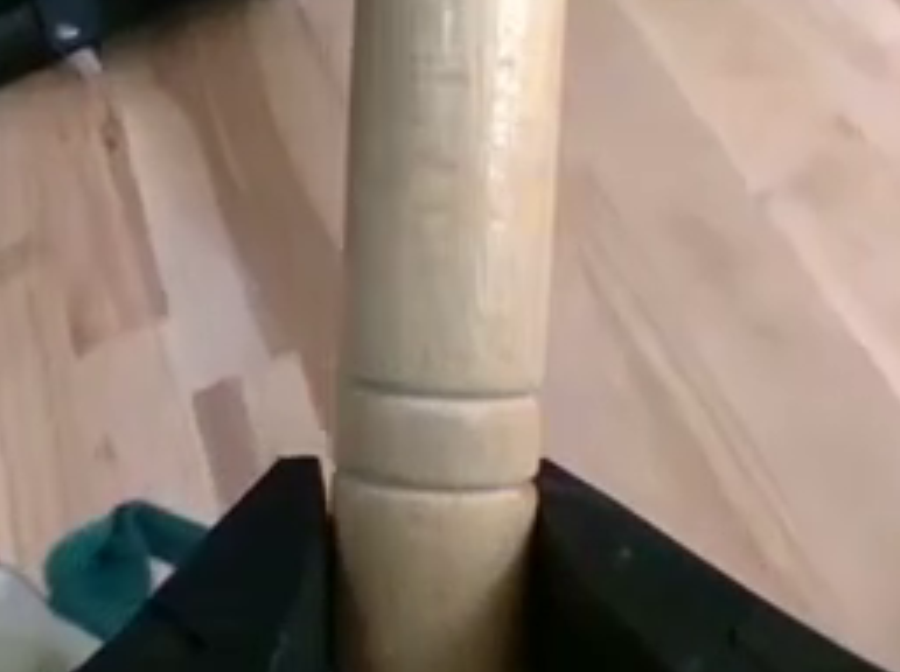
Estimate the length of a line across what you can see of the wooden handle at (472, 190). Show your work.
True span ≈ 1.6 cm
Opposite edges: (347, 184), (549, 195)
Apparent span = √((549 - 347)² + (195 - 184)²) = 202 px
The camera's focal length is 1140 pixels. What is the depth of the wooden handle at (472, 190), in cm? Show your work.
Depth = focal length · true span / apparent span = 1140 · 1.6 / 202 = 9.0 cm
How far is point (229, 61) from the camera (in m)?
0.54
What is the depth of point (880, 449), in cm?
35.1
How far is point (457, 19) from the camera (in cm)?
8.8
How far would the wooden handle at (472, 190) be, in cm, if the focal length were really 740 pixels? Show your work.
Depth = focal length · true span / apparent span = 740 · 1.6 / 202 = 5.9 cm
